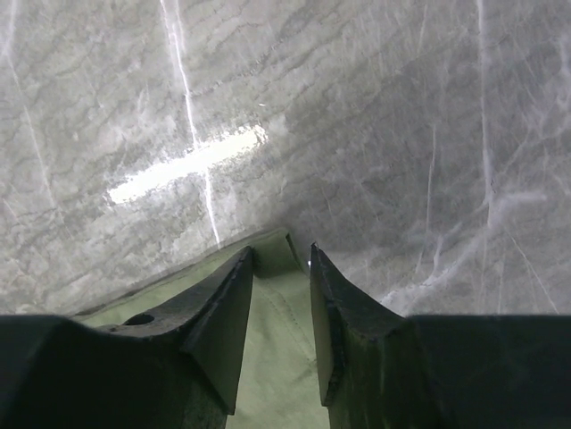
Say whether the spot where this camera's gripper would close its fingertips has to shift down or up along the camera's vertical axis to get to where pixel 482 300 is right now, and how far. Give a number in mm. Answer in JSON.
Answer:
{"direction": "down", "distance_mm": 21}

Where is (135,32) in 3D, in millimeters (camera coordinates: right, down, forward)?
(-62, -70, 136)

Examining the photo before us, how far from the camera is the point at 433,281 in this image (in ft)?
0.515

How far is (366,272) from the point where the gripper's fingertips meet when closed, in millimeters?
41

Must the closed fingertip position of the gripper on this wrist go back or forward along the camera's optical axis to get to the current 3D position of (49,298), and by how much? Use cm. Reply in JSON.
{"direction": "forward", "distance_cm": 3.6}

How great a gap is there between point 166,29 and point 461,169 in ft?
0.420

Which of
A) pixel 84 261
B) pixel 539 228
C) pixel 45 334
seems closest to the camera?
pixel 45 334

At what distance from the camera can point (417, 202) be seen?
14.6 cm

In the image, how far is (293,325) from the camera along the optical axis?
6.71 inches

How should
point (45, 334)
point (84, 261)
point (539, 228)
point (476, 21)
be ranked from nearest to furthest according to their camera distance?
point (45, 334), point (476, 21), point (539, 228), point (84, 261)

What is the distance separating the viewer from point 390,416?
1.60 inches

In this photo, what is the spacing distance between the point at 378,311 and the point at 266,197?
0.274ft

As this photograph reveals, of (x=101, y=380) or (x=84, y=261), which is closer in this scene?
(x=101, y=380)

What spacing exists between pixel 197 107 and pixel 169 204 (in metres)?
0.046

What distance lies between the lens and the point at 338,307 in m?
0.083

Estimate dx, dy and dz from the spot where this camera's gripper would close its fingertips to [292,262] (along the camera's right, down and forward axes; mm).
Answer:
(5, 4, 10)

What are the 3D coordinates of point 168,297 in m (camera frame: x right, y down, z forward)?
(-0.062, 0.042, 0.176)

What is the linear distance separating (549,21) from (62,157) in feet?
0.656

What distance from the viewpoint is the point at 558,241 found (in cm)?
14.5

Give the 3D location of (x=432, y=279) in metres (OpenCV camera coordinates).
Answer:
(0.063, 0.030, 0.157)

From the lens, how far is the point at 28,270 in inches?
7.10

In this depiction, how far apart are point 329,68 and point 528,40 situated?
2.76 inches

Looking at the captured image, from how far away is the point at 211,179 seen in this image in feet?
0.501

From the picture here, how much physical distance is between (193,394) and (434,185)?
11.8 cm

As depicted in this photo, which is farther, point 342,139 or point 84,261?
point 84,261

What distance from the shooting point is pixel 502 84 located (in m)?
0.128

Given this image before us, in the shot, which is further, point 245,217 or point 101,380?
point 245,217
